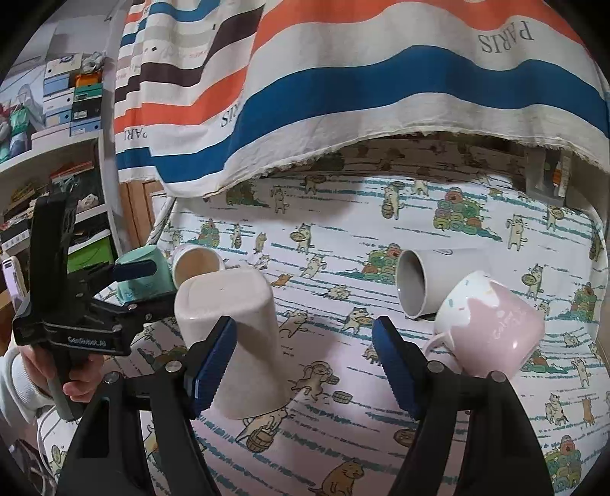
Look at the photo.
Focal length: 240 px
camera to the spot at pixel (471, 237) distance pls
approx. 10.7 in
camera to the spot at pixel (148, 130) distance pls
approx. 15.4 in
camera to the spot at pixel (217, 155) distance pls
approx. 14.9 in
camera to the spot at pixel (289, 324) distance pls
approx. 10.6 in
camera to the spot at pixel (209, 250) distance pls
approx. 12.4 in
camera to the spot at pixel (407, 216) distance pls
approx. 12.3 in
